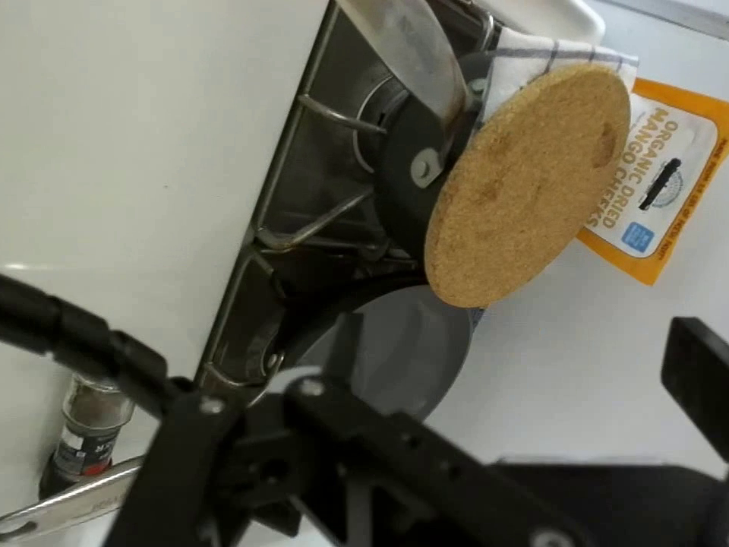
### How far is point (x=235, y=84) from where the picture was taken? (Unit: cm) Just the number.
34.6

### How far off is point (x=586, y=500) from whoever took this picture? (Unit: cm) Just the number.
8.4

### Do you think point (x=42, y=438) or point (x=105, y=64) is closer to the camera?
point (x=105, y=64)

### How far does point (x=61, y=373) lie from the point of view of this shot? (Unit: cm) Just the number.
38.2

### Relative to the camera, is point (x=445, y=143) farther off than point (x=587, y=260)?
no

